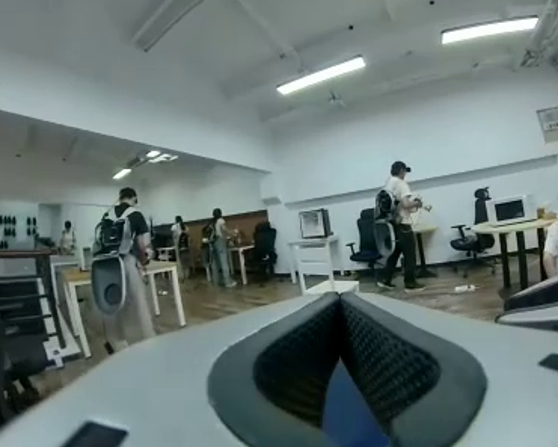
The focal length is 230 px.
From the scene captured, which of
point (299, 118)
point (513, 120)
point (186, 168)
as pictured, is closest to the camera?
point (513, 120)

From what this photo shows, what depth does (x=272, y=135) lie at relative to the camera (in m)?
4.294

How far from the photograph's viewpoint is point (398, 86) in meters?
2.798

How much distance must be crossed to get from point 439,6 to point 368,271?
396.4cm

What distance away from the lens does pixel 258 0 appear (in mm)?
1739

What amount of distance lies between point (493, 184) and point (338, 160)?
251.4 centimetres

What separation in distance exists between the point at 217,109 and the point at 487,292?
4.211 metres

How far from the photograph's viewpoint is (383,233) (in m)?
2.640

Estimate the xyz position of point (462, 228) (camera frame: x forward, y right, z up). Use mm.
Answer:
(2640, 2597, -175)

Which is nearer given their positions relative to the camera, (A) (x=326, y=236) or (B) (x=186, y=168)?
(A) (x=326, y=236)

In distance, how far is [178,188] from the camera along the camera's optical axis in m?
5.956

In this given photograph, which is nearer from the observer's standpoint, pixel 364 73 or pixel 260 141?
pixel 364 73

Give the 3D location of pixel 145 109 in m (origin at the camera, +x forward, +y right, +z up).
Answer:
(2.356, -1.606, 1.233)

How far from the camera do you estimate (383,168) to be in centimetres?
322.7

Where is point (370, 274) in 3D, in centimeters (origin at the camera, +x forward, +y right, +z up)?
(350.0, 143.4, -85.7)

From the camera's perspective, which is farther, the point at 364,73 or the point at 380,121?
the point at 380,121

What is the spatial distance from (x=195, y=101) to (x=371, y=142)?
2739 mm

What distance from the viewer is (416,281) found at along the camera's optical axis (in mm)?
2489

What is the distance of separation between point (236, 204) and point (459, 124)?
4.480 meters

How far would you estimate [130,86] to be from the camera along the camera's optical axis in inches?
85.64

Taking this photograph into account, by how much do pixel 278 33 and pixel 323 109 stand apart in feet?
5.790

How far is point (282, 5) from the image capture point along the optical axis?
5.871 ft

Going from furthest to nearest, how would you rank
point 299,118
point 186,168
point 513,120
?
point 186,168
point 299,118
point 513,120
